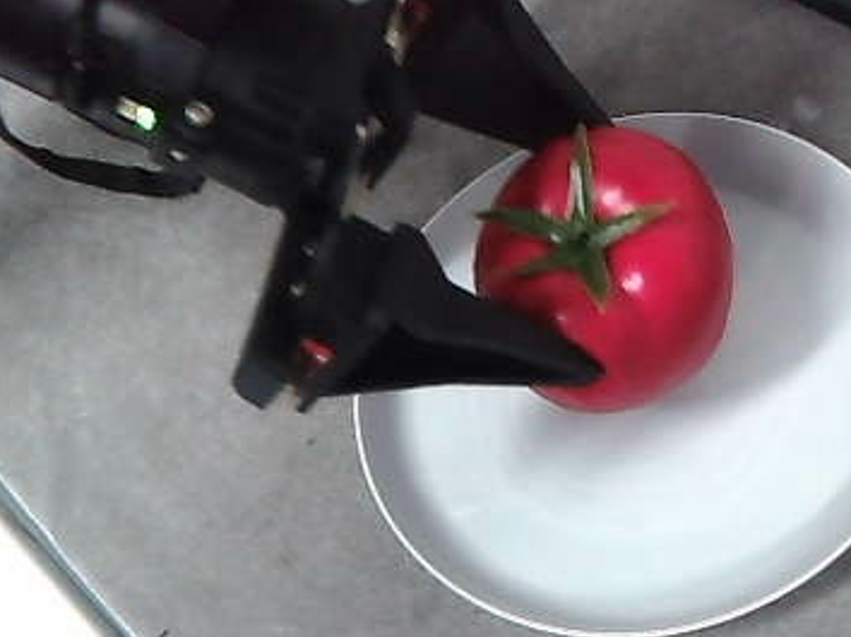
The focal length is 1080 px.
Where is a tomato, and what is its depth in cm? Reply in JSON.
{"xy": [606, 246], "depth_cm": 30.2}
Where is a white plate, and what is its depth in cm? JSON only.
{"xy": [659, 520], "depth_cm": 34.5}
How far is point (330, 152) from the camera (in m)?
0.250
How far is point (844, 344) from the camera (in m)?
0.340
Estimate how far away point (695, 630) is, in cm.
33.2
